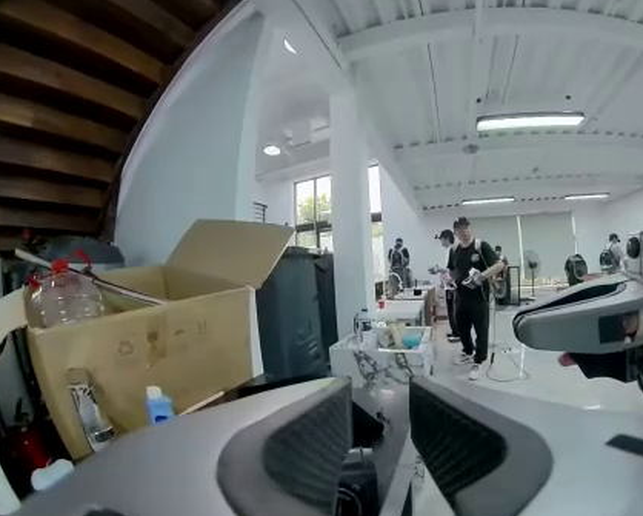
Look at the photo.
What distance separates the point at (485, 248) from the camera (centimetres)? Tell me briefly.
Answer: The point at (485, 248) appears at a camera distance of 189.0 centimetres.
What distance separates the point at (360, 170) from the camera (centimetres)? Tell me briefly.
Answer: The point at (360, 170) appears at a camera distance of 161.2 centimetres.
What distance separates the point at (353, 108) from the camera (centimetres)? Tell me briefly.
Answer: The point at (353, 108) appears at a camera distance of 164.8 centimetres.
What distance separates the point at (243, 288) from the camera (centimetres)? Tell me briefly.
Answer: The point at (243, 288) appears at a camera distance of 65.8 centimetres.
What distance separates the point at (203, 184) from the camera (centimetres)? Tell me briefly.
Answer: The point at (203, 184) appears at a camera distance of 110.2 centimetres.
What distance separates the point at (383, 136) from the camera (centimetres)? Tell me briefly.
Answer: The point at (383, 136) appears at a camera distance of 262.1 centimetres.
